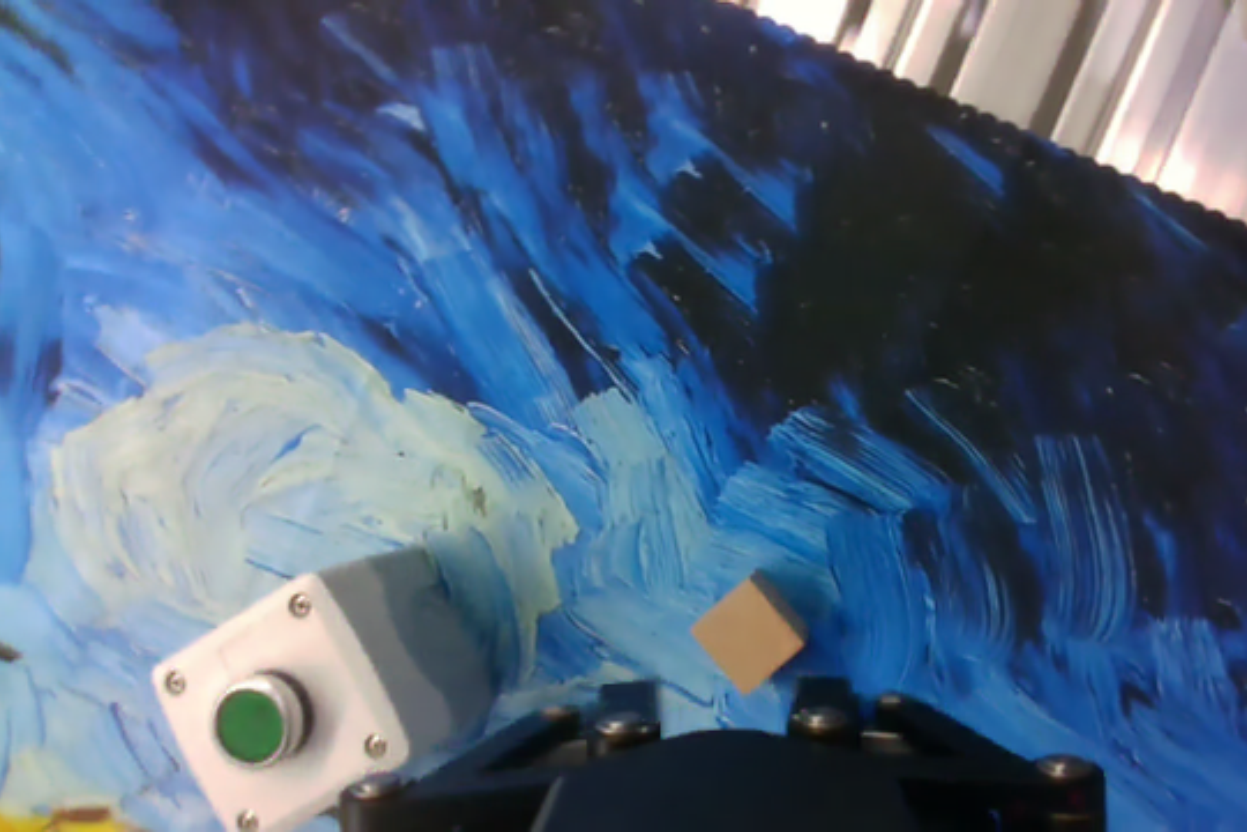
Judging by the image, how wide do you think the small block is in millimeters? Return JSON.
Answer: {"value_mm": 32}
